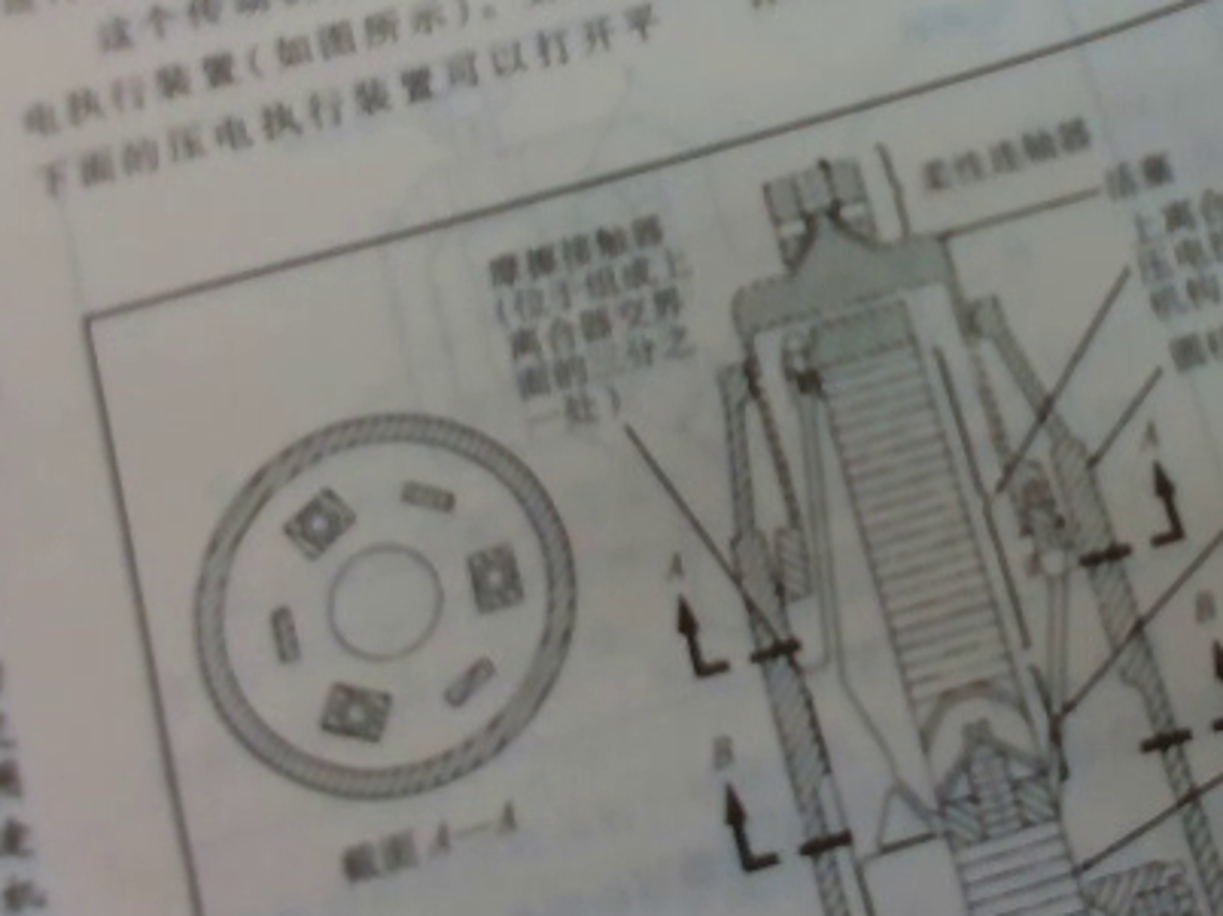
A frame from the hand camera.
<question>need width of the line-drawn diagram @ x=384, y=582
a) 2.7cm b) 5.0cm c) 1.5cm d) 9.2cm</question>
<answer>a</answer>
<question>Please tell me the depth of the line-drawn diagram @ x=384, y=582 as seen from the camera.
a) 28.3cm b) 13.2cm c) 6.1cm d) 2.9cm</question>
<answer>b</answer>
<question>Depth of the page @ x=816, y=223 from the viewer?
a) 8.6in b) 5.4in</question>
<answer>b</answer>
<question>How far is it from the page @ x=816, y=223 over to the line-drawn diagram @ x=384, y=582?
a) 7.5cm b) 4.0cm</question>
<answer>b</answer>
